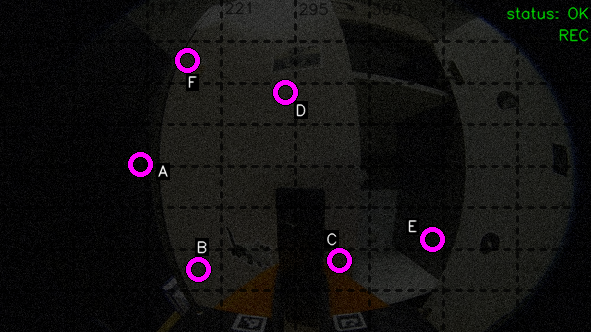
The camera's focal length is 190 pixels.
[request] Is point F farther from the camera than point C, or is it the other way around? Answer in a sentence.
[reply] Point F, it's more distant.
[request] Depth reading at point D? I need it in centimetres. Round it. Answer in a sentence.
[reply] Its depth is about 16 cm.
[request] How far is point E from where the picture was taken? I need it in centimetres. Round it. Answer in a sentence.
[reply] It's roughly 28 cm from the lens.
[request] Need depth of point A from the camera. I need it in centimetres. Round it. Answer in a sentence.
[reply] It's about 50 cm away.
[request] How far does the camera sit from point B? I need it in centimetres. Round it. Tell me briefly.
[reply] 17 cm.
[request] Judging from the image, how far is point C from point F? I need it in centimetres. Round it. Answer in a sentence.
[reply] My estimate is 33 cm.
